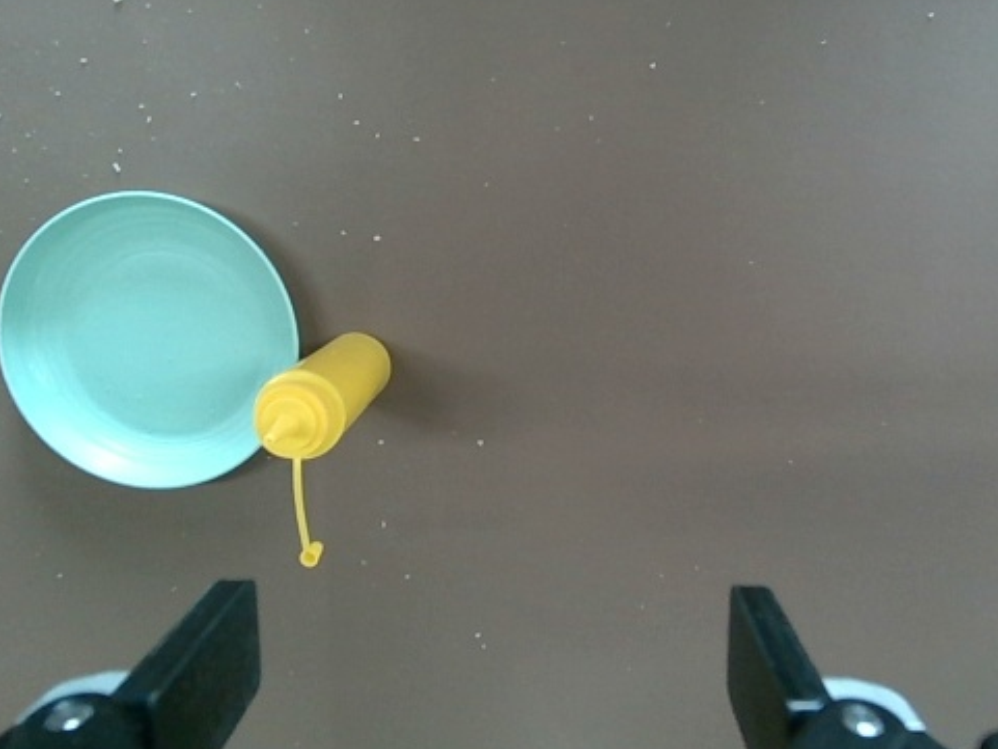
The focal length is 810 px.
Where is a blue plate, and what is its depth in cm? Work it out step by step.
Position in the image: (146, 322)
Edge pixels: (83, 469), (201, 206)
Span in pixels = √((201 - 83)² + (469 - 206)²) = 288 px
True span ≈ 19.7 cm
Depth = focal length · true span / span in pixels = 810 · 19.7 / 288 = 55.4 cm
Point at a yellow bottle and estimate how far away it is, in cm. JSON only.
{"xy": [312, 401], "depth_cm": 40.6}
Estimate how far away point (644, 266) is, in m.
0.546
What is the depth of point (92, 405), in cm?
54.9
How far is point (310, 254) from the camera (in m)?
0.542
